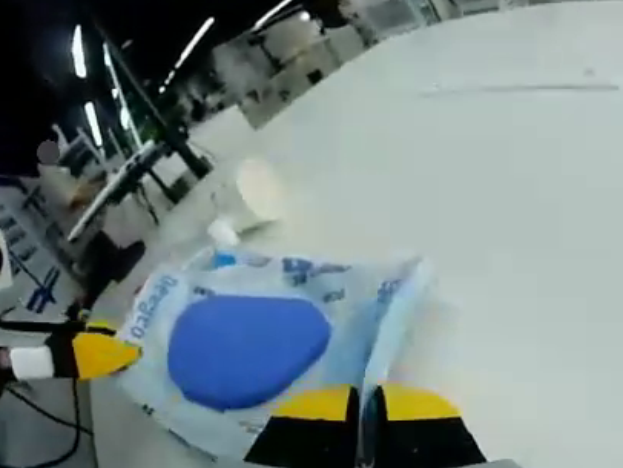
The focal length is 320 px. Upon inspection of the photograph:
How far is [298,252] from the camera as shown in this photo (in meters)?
0.27

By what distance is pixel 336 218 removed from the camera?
275 millimetres

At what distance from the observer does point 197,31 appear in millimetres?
4316

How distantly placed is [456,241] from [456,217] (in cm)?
2.2

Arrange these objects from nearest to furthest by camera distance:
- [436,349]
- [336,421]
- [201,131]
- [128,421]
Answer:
[336,421]
[436,349]
[128,421]
[201,131]

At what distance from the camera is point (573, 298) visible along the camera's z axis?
0.366ft

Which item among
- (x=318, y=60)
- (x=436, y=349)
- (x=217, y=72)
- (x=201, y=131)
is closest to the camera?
(x=436, y=349)

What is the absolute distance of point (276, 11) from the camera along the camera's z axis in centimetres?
438.6

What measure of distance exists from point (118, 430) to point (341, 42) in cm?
388.8

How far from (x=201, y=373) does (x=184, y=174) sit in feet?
6.42

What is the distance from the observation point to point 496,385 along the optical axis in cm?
11.0

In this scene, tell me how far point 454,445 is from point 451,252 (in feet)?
0.44

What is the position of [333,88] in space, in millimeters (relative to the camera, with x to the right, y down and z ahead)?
(44, -338, 702)

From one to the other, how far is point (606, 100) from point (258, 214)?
348mm

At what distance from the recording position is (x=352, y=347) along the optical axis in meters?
0.15

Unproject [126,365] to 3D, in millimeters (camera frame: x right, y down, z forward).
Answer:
(-131, 89, 186)

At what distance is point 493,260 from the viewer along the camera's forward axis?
156 mm

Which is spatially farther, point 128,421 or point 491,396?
point 128,421

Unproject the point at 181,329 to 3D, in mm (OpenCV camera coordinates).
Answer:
(-89, 63, 201)

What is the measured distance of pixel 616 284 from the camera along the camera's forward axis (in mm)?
99

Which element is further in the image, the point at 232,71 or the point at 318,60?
the point at 232,71

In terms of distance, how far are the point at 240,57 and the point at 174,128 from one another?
189.44 inches

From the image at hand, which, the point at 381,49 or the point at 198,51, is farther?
the point at 198,51
